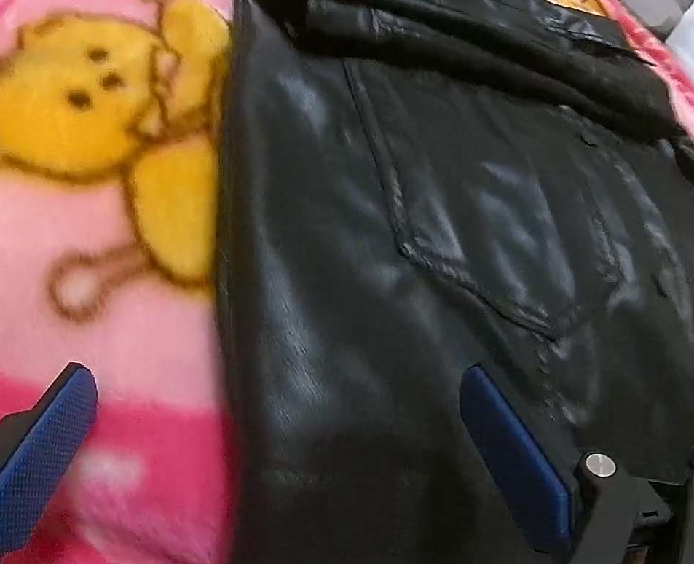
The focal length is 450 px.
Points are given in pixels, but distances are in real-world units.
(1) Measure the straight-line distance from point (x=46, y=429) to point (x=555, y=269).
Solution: About 7.3 inches apart.
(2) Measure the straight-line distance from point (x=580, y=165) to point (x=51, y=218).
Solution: About 10.6 inches apart.
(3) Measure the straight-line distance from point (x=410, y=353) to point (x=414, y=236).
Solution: About 1.8 inches apart.
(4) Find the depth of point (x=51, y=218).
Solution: Estimated at 4.8 inches.
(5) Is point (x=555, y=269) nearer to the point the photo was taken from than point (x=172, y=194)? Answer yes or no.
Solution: no
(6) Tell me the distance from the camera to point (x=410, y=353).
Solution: The depth is 5.3 inches.
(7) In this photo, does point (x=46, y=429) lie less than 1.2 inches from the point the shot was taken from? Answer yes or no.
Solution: no
